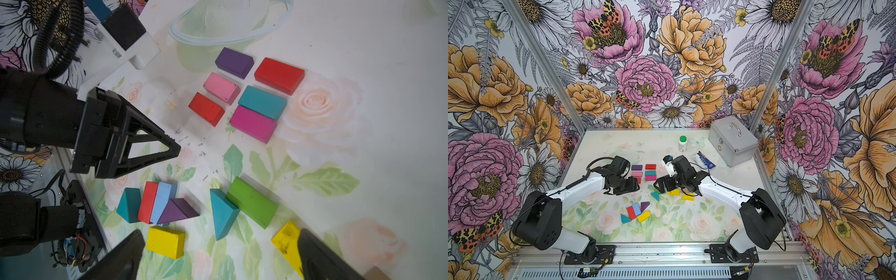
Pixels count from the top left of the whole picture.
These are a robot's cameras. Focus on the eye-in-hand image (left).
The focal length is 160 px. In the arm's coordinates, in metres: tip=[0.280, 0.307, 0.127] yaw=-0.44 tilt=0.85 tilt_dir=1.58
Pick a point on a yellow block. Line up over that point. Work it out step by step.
Yellow block: pixel (287, 243)
Spot straight below the gripper: (259, 215)
Error right in the image ≈ 0.028 m
Error up in the image ≈ -0.023 m
Image right, in the arm's axes = (cos(yaw), sin(yaw)) = (cos(-0.44), sin(-0.44)) = (0.905, -0.426)
Image up, in the arm's axes = (-sin(yaw), cos(yaw)) = (0.426, 0.905)
Move = error right × image right + error up × image up = 0.028 × (0.905, -0.426) + (-0.023) × (0.426, 0.905) = (0.016, -0.033) m
Goal = tip + move = (0.280, 0.307) + (0.016, -0.033) = (0.296, 0.274) m
Length of the move = √(0.016² + (-0.033)²) = 0.037 m
Lined up before the move (within 0.02 m)? 0.037 ≥ 0.02, so no
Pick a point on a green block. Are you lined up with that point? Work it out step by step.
Green block: pixel (252, 201)
Spot straight below the gripper: (259, 215)
Error right in the image ≈ -0.008 m
Error up in the image ≈ 0.014 m
Image right, in the arm's axes = (cos(yaw), sin(yaw)) = (cos(-0.44), sin(-0.44)) = (0.905, -0.426)
Image up, in the arm's axes = (-sin(yaw), cos(yaw)) = (0.426, 0.905)
Move = error right × image right + error up × image up = -0.008 × (0.905, -0.426) + 0.014 × (0.426, 0.905) = (-0.001, 0.016) m
Goal = tip + move = (0.280, 0.307) + (-0.001, 0.016) = (0.279, 0.323) m
Length of the move = √((-0.001)² + 0.016²) = 0.016 m
Lined up (within 0.02 m)? 0.016 < 0.02, so yes
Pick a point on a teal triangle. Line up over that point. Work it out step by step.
Teal triangle: pixel (223, 213)
Spot straight below the gripper: (259, 215)
Error right in the image ≈ -0.039 m
Error up in the image ≈ 0.001 m
Image right, in the arm's axes = (cos(yaw), sin(yaw)) = (cos(-0.44), sin(-0.44)) = (0.905, -0.426)
Image up, in the arm's axes = (-sin(yaw), cos(yaw)) = (0.426, 0.905)
Move = error right × image right + error up × image up = -0.039 × (0.905, -0.426) + 0.001 × (0.426, 0.905) = (-0.035, 0.018) m
Goal = tip + move = (0.280, 0.307) + (-0.035, 0.018) = (0.245, 0.325) m
Length of the move = √((-0.035)² + 0.018²) = 0.039 m
Lined up before the move (within 0.02 m)? 0.039 ≥ 0.02, so no
